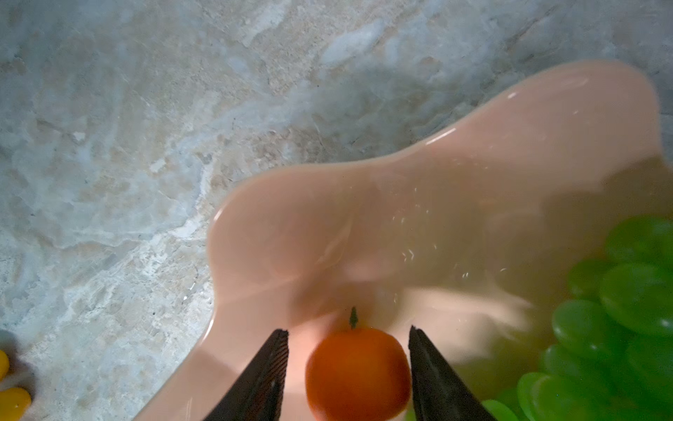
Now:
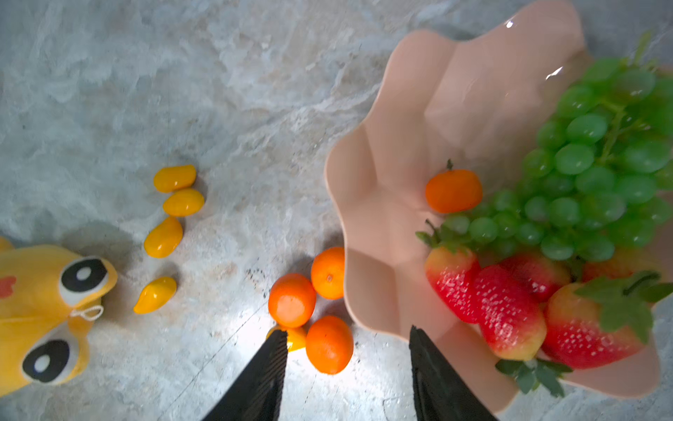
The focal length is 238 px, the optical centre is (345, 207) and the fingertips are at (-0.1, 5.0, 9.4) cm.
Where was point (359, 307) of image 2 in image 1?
out of view
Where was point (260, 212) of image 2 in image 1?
[117, 407]
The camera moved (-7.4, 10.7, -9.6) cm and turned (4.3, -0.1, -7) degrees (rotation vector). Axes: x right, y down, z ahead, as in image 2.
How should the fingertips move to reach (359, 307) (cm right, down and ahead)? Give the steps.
Same point in image 1: out of view, so can't triangulate
Depth ≈ 16.3 cm
Right of the camera ≈ 1.0 cm
Down from the camera ≈ 6.5 cm
From the fingertips = (right, down, depth) − fingertips = (1.0, 6.5, 16.3) − (-0.1, 5.0, 9.4) = (1.1, 1.5, 6.9) cm
Is that point where the fingertips would close? no
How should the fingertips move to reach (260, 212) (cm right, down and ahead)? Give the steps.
Same point in image 1: (117, 407)
Lens distortion: small
Without the rotation = (117, 407) rotated by (-4.3, 0.1, 7) degrees = (78, 407)
Parallax in y = 407 − 212 = 195 px
Pixels from centre = 407 − 207 = 200 px
Depth = (focal length × move down − pixels from centre × move ahead) / parallax = (238 × 10.7 − 200 × (-9.6)) / 195 = (2546.6 − (-1920)) / 195 = 4466.6 / 195 = 22.9 cm
Right of the camera = (x − centre x) × depth / focal length = (260 − 345) × 22.9 / 238 = -8.2 cm
Down from the camera = (y − centre y) × depth / focal length = (212 − 207) × 22.9 / 238 = 0.5 cm
From the fingertips = (right, down, depth) − fingertips = (-8.2, 0.5, 22.9) − (-0.1, 5.0, 9.4) = (-8.1, -4.5, 13.5) cm
Is that point where the fingertips would close? no
